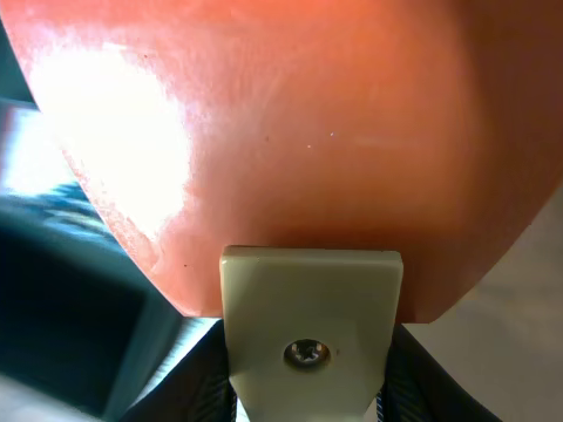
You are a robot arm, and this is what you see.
Q1. So how far away from us is the surface at (306, 405) in this picture?
A1. Approximately 8 cm

Q2. depth from camera for the surface at (233, 272)
A2. Approximately 7 cm

Q3. Between the surface at (364, 232) and the surface at (8, 271), what's closest to the camera?
A3. The surface at (364, 232)

Q4. Say the depth of the surface at (513, 359).
A4. Approximately 27 cm

